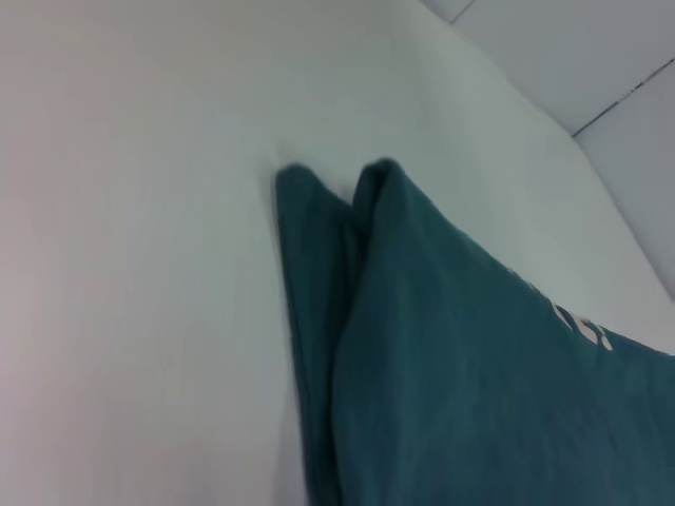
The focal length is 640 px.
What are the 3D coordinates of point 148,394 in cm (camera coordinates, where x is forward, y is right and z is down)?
(21.7, -6.1, 4.6)

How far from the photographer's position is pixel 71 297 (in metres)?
0.218

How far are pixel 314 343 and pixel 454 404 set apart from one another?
0.086m

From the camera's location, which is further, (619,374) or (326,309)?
(619,374)

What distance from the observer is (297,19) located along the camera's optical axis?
1.797 feet

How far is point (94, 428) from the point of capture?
0.644ft

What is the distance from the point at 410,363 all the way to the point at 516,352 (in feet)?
0.545

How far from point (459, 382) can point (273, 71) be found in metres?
0.248

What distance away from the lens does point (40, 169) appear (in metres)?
0.244

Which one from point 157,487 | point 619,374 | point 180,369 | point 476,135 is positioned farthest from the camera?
point 476,135

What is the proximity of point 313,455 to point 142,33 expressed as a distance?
24.6 cm

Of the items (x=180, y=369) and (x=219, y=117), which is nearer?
(x=180, y=369)

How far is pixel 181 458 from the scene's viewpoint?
212mm

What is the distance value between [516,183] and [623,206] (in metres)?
0.485

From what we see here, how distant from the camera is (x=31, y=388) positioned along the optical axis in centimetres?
19.0

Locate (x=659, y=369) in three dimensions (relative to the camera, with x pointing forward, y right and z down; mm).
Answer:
(678, 344, 117)

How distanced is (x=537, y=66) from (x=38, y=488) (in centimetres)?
109.5

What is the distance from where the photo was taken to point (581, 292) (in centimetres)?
66.3

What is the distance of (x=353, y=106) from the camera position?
1.699 feet

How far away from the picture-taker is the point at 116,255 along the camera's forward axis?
24.4cm

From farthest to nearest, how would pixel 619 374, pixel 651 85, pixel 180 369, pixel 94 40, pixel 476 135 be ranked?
pixel 651 85
pixel 476 135
pixel 619 374
pixel 94 40
pixel 180 369

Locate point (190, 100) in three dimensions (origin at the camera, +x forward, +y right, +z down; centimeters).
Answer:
(34.8, -7.5, -8.5)

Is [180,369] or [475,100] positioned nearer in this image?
[180,369]
